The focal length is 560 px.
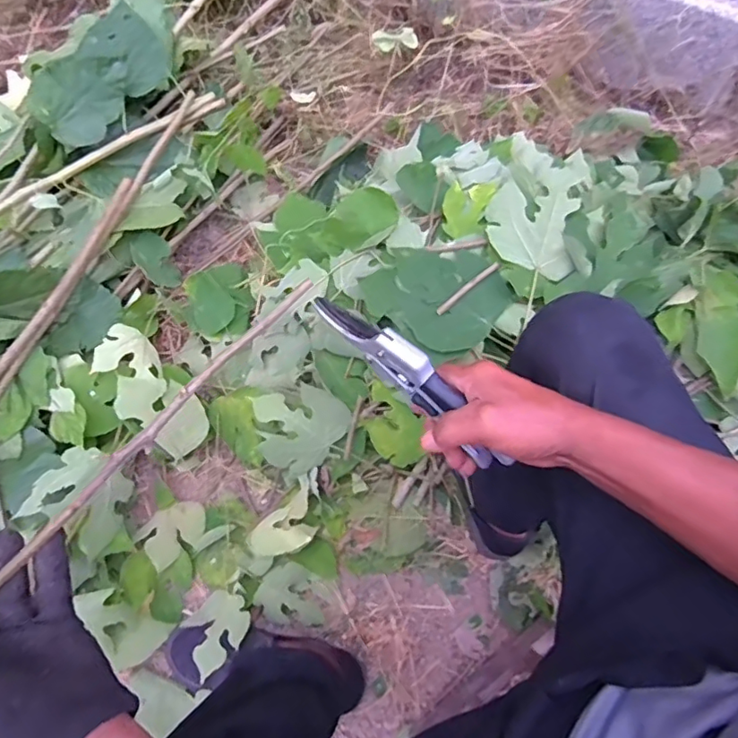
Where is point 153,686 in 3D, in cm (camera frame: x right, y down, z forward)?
(-27.6, 40.7, 72.3)

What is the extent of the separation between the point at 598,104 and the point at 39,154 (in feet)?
3.443

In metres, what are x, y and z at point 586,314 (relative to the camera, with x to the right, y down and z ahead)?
(0.170, -0.042, 0.441)

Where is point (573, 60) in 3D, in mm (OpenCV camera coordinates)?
(407, -614, 1123)

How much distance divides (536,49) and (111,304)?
91.2 centimetres

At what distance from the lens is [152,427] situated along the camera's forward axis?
38.5 cm

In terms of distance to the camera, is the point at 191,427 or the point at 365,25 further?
the point at 365,25

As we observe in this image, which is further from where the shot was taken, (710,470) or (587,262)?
(587,262)

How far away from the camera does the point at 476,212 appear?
0.808 metres

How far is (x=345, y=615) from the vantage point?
0.788m

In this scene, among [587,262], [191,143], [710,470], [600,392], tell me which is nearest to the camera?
[710,470]

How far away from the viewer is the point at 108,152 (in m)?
0.879

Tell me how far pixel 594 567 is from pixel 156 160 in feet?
2.776

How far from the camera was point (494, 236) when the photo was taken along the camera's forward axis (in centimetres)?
78.7

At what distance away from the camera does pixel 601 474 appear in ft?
1.300

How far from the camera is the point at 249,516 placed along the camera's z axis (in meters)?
0.834

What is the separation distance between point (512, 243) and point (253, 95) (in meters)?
0.529

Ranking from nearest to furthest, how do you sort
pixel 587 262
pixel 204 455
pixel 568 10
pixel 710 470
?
pixel 710 470
pixel 587 262
pixel 204 455
pixel 568 10

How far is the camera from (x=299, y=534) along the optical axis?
78.7 cm

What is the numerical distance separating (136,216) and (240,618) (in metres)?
0.604

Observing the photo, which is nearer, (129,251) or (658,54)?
(129,251)

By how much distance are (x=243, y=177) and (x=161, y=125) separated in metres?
0.150

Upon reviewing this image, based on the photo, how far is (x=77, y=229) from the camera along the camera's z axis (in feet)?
2.907
